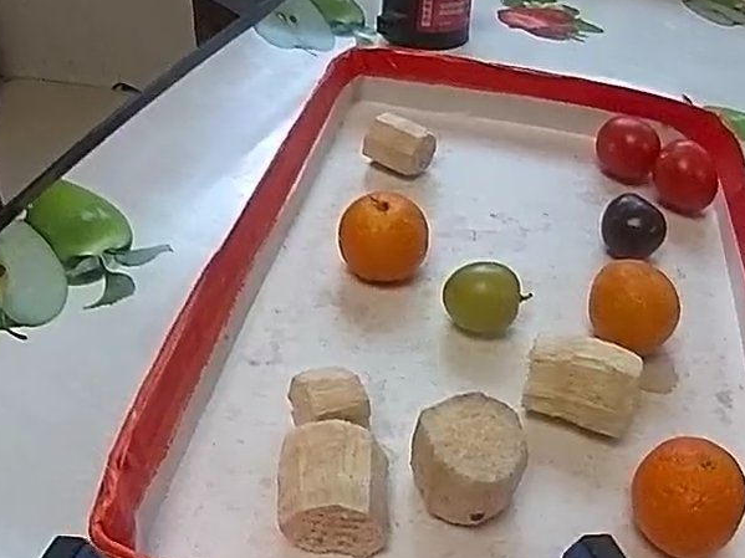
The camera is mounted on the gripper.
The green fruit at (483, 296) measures 1.1 in across.
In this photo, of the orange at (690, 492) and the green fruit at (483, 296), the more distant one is the green fruit.
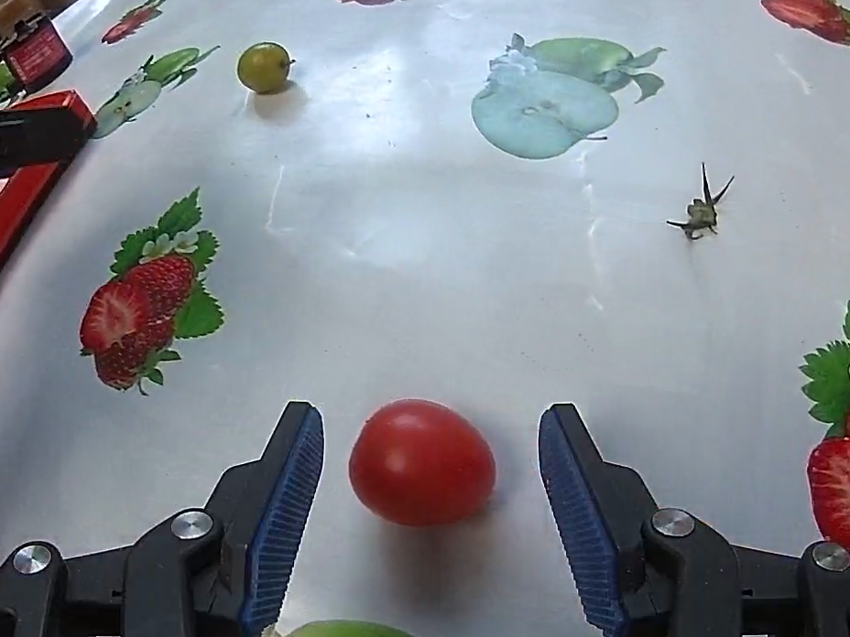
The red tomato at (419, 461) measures 1.3 in across.
